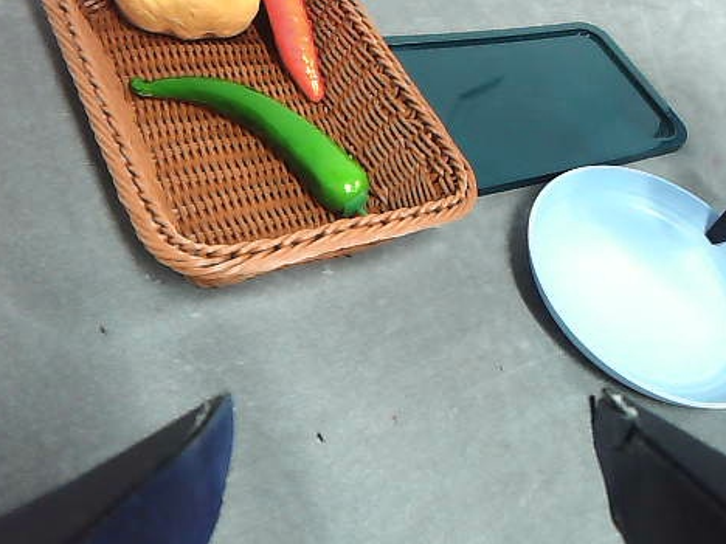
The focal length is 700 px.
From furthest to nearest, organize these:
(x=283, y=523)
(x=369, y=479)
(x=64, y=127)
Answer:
(x=64, y=127) > (x=369, y=479) > (x=283, y=523)

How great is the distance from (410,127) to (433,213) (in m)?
0.077

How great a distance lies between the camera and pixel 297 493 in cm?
34.8

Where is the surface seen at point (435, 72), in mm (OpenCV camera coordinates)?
(59, -163, 570)

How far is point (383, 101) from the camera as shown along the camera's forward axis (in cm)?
46.0

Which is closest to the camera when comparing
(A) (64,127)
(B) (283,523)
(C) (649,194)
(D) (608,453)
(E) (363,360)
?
(D) (608,453)

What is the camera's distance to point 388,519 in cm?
35.2

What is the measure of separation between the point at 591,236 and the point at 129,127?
0.321 meters

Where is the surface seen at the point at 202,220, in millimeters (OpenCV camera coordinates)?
(-91, -29, 410)

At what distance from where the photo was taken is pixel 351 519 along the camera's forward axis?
0.347m

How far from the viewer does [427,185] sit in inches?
17.03

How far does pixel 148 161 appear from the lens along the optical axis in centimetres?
40.9

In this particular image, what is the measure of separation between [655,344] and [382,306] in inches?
7.48

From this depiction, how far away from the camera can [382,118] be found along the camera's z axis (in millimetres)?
461

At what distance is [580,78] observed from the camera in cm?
62.3

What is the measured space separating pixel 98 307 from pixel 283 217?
11.4cm

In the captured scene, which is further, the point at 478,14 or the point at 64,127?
the point at 478,14

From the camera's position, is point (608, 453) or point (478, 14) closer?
point (608, 453)

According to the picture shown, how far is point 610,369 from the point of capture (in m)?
0.424

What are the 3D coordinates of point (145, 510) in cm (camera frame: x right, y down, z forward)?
(-2.9, 3.2, 9.7)

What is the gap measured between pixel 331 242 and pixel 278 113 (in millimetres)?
115

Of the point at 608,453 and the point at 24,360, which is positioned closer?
the point at 608,453

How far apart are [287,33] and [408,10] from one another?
0.574 feet
